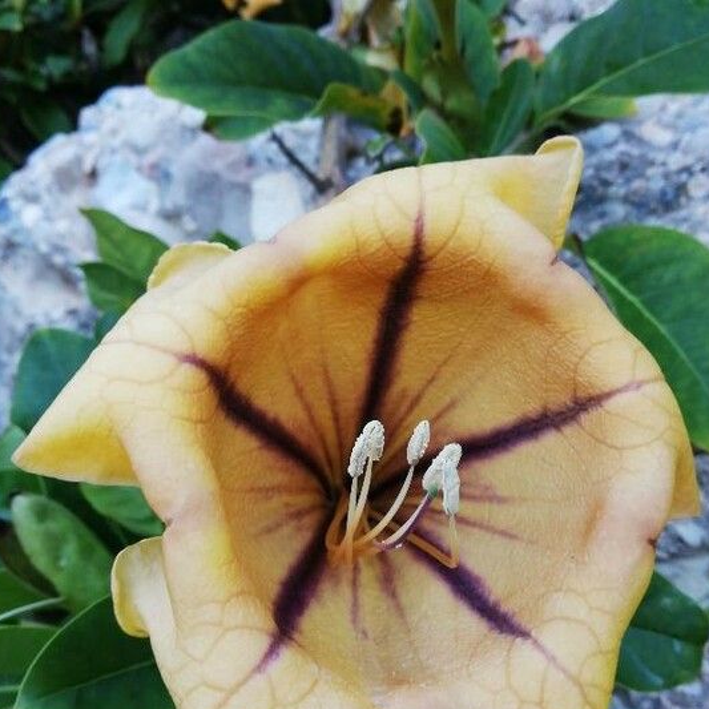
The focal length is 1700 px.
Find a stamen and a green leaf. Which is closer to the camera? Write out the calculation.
Stamen: pixel (355, 468), depth ~ 44.5 cm
Green leaf: pixel (257, 72), depth ~ 61.7 cm
Compare the depths: 44.5 < 61.7
Answer: stamen
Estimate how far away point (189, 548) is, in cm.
40.9
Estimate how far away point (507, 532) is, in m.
0.460
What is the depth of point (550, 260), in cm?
43.8
